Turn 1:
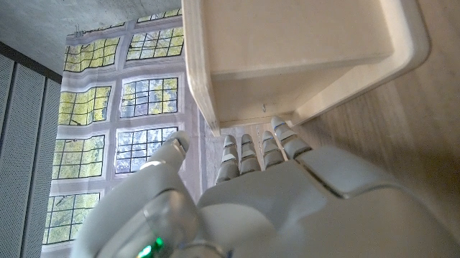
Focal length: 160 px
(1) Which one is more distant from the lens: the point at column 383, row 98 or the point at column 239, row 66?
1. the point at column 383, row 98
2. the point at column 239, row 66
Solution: 1
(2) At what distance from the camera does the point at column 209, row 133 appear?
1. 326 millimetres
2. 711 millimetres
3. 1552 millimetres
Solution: 2
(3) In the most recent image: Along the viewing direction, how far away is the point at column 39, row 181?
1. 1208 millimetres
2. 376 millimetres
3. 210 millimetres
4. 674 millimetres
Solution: 1
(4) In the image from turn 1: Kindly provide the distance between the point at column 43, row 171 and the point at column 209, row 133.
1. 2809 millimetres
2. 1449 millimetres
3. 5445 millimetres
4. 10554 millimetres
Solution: 2
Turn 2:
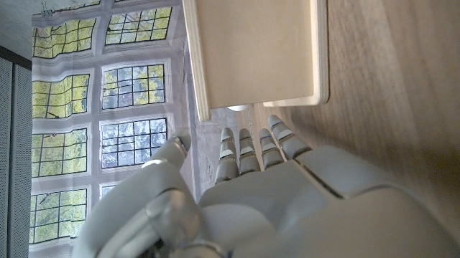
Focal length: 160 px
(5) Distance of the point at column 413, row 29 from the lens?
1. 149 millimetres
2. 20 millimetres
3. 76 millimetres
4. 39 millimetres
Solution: 3
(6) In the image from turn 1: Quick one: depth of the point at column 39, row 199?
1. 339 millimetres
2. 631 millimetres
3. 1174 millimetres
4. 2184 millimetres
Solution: 3
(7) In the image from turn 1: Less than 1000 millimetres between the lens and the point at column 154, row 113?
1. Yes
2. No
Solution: 1
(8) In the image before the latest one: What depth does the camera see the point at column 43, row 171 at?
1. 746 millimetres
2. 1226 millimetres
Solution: 2
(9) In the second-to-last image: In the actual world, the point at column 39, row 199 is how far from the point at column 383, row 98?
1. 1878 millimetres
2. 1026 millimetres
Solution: 1
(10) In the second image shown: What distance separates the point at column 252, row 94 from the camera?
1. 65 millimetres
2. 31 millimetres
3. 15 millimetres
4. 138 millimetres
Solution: 4
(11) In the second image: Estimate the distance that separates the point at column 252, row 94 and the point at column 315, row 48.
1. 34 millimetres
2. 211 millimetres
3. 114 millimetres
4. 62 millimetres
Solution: 4
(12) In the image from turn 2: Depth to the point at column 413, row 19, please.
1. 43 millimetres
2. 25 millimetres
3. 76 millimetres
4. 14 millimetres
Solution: 3
